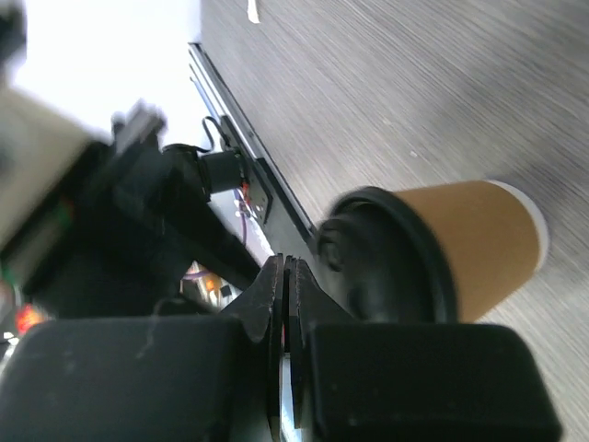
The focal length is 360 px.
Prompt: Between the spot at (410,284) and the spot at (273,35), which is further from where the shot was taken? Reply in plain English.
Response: The spot at (273,35).

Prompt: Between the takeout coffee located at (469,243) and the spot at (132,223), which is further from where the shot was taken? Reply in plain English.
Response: The takeout coffee located at (469,243).

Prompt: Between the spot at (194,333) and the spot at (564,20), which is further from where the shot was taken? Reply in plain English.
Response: The spot at (564,20).

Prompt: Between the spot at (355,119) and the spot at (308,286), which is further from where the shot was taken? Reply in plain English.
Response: The spot at (355,119).

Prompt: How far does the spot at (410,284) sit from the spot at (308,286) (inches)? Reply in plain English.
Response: Around 2.1 inches, point to point.

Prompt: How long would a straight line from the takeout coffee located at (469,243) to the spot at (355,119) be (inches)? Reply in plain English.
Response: Straight line: 7.0 inches.

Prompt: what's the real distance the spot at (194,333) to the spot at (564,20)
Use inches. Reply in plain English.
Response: It's about 7.8 inches.

